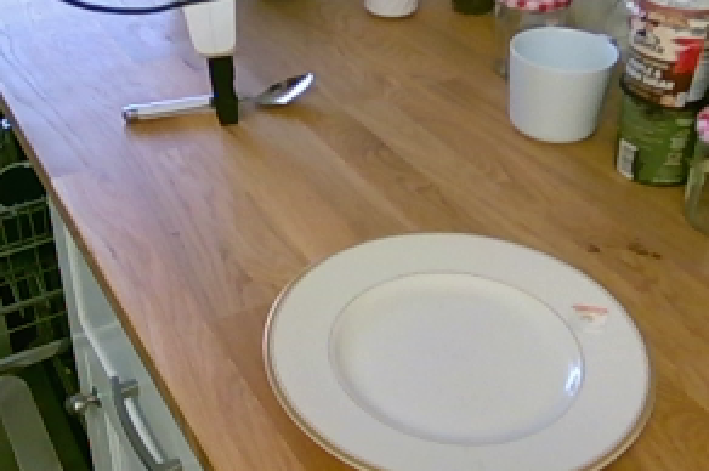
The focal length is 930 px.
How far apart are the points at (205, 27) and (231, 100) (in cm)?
11.0
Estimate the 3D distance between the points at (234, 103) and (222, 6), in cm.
12.8
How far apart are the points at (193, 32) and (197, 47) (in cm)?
1.4
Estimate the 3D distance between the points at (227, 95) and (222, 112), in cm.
2.1
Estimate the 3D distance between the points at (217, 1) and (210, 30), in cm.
2.6
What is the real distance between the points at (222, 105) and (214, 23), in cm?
11.8
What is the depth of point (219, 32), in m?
0.804
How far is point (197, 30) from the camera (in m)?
0.801
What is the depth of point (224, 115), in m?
0.908
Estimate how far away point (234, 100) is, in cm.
89.6
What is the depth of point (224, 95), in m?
0.891
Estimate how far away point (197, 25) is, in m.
0.799
